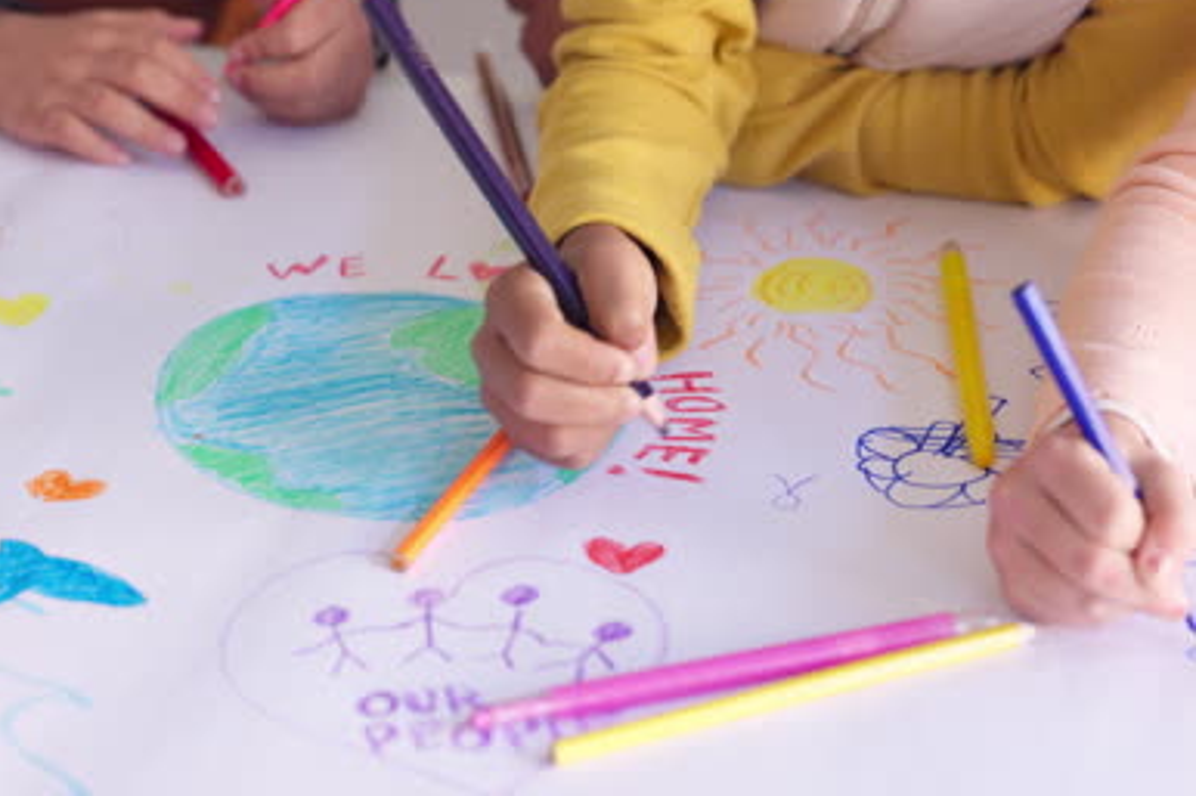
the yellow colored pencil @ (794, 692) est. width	0.7cm
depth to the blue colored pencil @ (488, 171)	73.5cm
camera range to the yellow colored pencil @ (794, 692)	66.7cm
